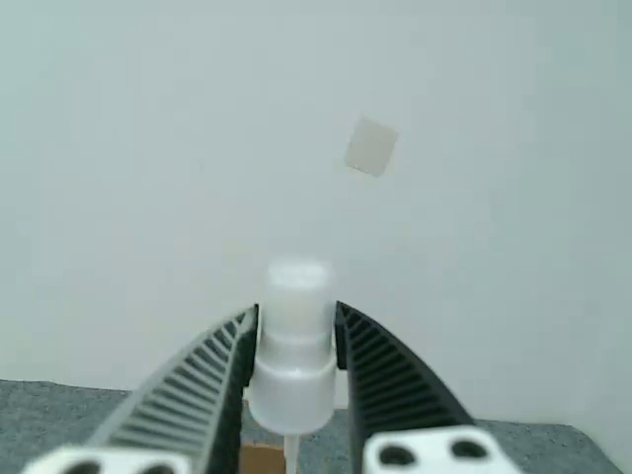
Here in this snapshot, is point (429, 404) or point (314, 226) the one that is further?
point (314, 226)

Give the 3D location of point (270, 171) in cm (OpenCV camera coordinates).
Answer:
(-5.6, -8.9, 56.0)

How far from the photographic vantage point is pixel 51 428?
497mm

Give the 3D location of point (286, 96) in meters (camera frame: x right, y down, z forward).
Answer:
(-0.033, -0.170, 0.521)

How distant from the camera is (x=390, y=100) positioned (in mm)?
550

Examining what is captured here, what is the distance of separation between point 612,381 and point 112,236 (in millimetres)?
860

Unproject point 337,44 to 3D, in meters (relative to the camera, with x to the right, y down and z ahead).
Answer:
(0.026, -0.227, 0.515)

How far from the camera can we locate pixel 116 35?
456mm

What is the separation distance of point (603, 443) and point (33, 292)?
3.113 ft

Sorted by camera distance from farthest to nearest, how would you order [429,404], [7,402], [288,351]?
[7,402] > [288,351] > [429,404]

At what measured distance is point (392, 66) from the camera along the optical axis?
0.537 metres

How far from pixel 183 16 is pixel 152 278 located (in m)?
0.314

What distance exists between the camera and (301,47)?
506 mm

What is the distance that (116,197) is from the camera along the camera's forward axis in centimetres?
53.4

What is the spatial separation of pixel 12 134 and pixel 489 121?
1.875ft

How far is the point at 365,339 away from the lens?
0.361 ft

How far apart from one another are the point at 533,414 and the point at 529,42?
0.652m

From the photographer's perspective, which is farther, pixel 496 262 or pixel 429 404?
pixel 496 262

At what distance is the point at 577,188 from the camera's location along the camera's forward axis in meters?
0.665

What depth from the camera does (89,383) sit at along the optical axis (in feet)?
2.017

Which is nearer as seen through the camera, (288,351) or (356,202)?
(288,351)

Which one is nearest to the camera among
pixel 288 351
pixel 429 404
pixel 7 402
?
pixel 429 404

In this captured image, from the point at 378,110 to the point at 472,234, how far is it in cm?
24.7
